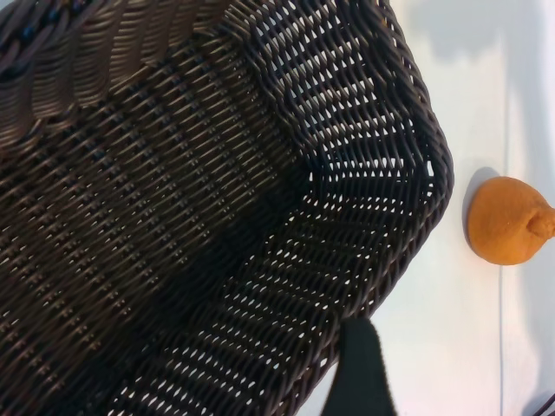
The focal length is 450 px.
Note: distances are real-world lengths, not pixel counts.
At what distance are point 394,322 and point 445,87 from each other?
0.575 ft

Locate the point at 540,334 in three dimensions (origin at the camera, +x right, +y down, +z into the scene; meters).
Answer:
(0.271, 0.145, 0.475)

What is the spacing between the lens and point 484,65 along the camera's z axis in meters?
0.369

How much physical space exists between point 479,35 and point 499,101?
64 millimetres

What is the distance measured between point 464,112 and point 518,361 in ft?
0.854

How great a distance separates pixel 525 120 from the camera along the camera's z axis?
42.4cm

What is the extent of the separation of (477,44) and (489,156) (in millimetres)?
93

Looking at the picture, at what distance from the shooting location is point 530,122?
432mm

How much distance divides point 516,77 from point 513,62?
0.014 metres

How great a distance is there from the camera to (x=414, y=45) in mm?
307

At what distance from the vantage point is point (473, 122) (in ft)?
1.190

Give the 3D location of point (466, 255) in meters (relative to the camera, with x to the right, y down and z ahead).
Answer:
(0.151, 0.048, 0.370)

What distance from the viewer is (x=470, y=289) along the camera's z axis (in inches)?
14.83

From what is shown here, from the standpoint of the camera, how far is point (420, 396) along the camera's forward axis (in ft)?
1.105

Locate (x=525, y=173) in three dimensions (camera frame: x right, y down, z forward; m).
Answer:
(0.233, -0.022, 0.433)

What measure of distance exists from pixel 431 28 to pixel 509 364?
0.320 meters

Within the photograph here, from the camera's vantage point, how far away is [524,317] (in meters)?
0.446

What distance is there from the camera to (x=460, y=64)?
346mm
